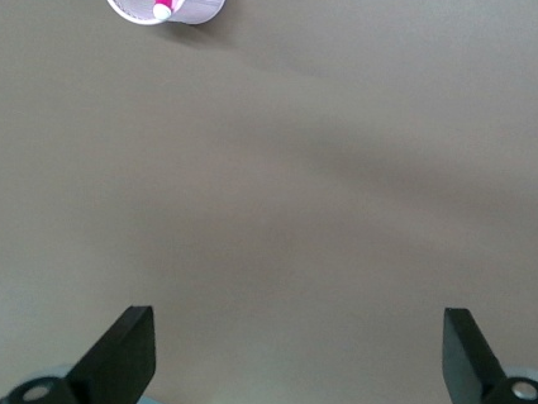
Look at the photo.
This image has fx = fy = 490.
L/R of the pink marker w.r.t. gripper ... left
the pink marker ahead of fingertips along the gripper's pointing direction (inches) ... 11.5
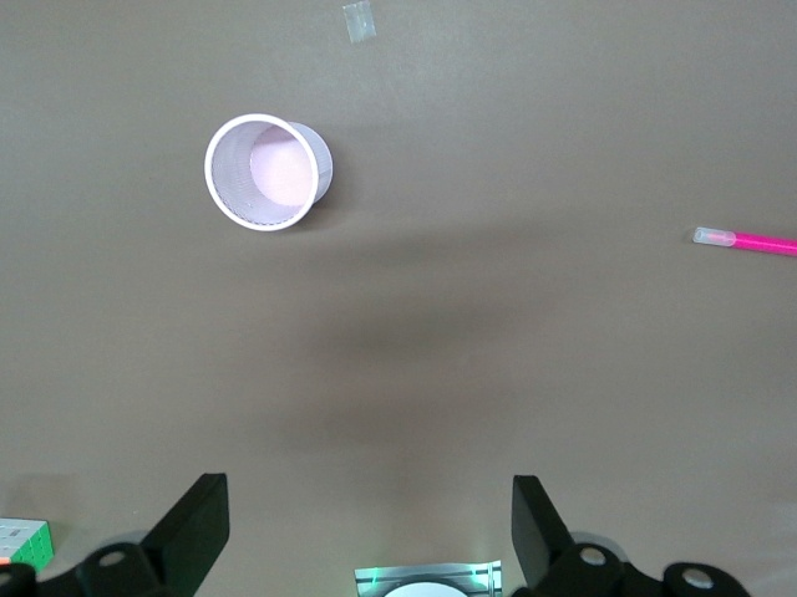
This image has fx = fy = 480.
L/R of the cup w.r.t. gripper ... left
the cup ahead of fingertips along the gripper's pointing direction (inches) ... 12.5
